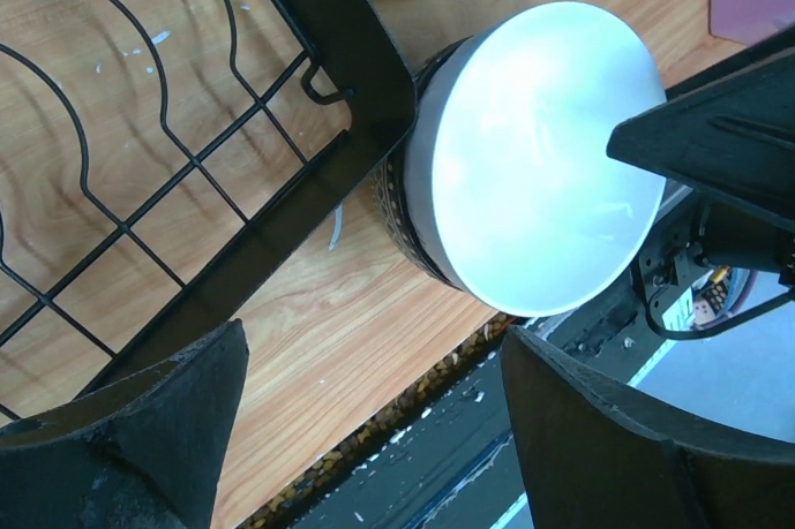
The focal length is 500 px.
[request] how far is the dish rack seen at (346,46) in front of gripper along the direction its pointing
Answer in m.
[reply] Approximately 0.106m
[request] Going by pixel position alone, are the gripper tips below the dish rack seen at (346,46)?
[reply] Yes
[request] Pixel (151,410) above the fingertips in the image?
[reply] No
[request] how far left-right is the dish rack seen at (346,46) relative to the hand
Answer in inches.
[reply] Left: 0.4in
